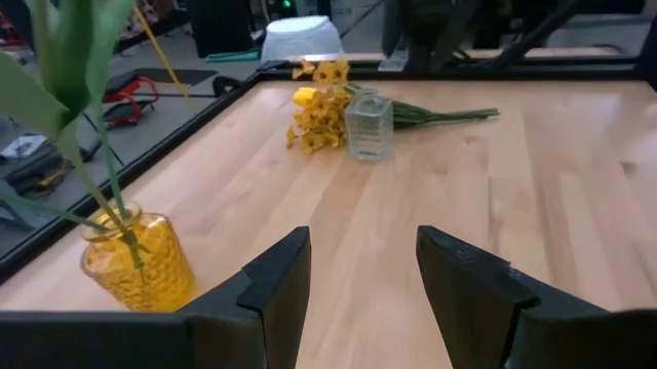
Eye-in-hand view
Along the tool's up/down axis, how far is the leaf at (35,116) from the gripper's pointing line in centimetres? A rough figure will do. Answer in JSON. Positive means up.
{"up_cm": 3}

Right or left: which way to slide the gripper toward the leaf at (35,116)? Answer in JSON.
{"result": "left"}

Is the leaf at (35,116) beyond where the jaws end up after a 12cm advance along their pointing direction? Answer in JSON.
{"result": false}

